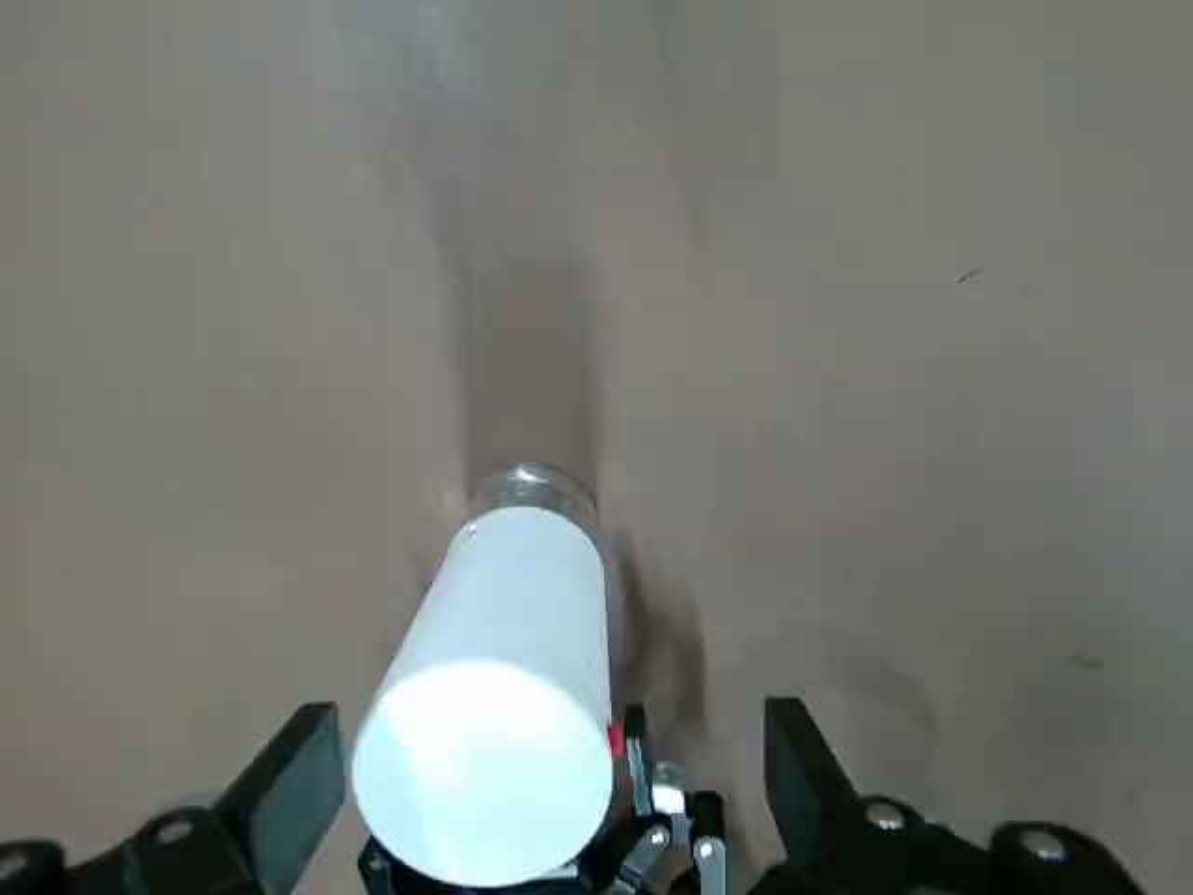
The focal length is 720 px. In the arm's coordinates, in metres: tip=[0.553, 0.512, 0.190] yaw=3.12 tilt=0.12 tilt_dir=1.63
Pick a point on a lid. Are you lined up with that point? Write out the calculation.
Lid: pixel (494, 746)
Spot straight below the gripper: (561, 679)
Offset right in the picture ≈ -0.015 m
Offset up in the picture ≈ -0.010 m
Picture right, in the arm's axes = (cos(yaw), sin(yaw)) = (cos(3.12), sin(3.12)) = (-1.000, 0.022)
Picture up, in the arm's axes = (-sin(yaw), cos(yaw)) = (-0.022, -1.000)
Move = offset right * picture right + offset up * picture up = -0.015 * (-1.000, 0.022) + (-0.010) * (-0.022, -1.000) = (0.015, 0.010) m
New position = tip + move = (0.553, 0.512) + (0.015, 0.010) = (0.568, 0.522) m
Distance to move = sqrt(0.015^2 + 0.010^2) = 0.018 m
Lined up (within 0.02 m)? 0.018 < 0.02, so yes
